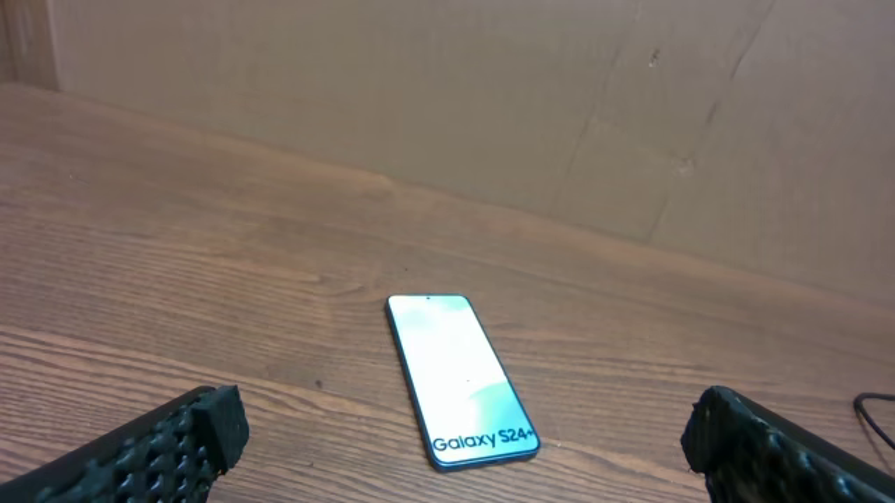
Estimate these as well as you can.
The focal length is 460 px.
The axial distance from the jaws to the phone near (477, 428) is 0.14 m.
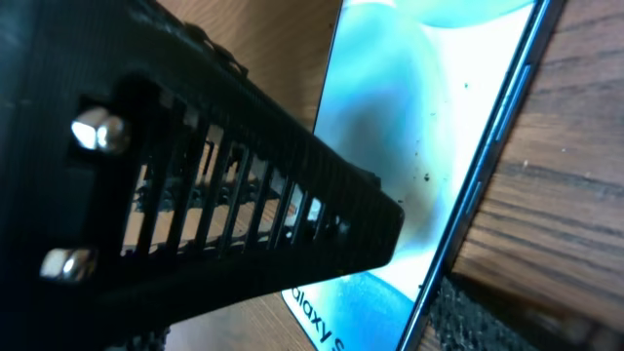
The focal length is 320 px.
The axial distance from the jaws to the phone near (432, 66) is 0.03 m.
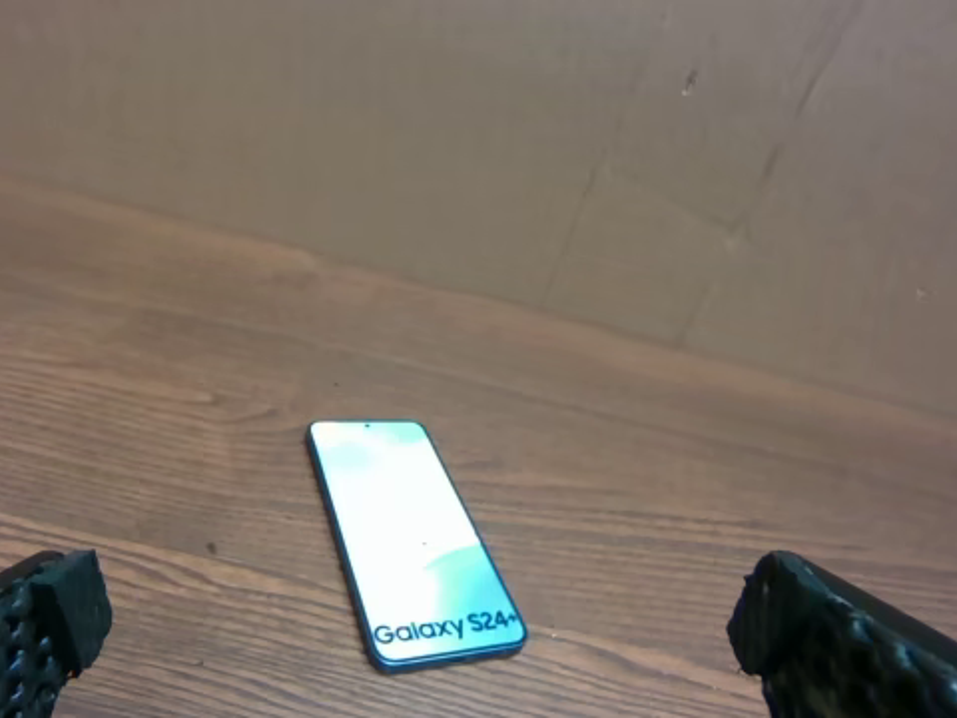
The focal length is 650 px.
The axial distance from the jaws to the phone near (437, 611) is 0.14 m.
